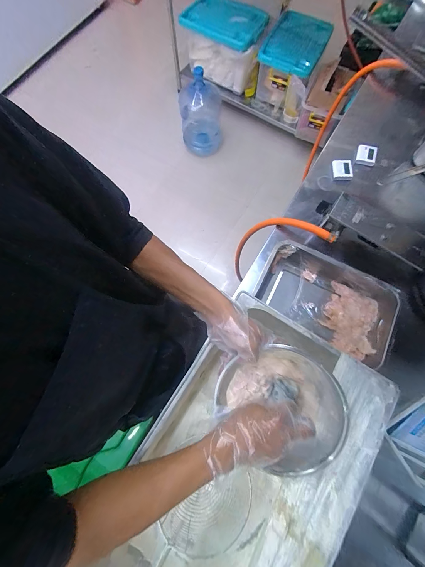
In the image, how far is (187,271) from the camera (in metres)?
0.386

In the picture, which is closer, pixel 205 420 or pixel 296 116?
pixel 205 420

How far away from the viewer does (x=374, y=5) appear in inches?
45.97

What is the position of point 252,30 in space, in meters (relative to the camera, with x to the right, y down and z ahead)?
(0.251, -1.589, 1.513)

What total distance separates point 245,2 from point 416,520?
2721 mm

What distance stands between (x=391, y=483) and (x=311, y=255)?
0.592m

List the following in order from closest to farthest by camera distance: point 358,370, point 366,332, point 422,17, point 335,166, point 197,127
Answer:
point 358,370
point 366,332
point 335,166
point 422,17
point 197,127

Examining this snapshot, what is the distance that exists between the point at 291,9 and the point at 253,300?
2.232m

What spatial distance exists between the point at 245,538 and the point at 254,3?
103.55 inches

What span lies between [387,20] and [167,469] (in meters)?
1.983

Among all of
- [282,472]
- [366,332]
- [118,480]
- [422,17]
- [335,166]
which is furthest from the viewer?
[422,17]

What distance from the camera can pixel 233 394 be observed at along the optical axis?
0.417 m

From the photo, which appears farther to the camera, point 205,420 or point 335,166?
point 335,166

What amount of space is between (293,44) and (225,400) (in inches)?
78.92

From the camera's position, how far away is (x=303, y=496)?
14.50 inches

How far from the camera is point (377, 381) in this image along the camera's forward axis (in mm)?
419

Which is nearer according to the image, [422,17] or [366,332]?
[366,332]

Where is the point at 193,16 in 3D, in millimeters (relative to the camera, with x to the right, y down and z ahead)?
(-137, -1955, 1761)

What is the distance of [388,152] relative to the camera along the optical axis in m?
0.742

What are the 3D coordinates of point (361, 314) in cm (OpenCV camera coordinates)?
(35.5, 7.3, 57.4)

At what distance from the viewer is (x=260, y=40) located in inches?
58.64

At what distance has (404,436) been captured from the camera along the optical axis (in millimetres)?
491

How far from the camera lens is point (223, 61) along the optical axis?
1664 mm
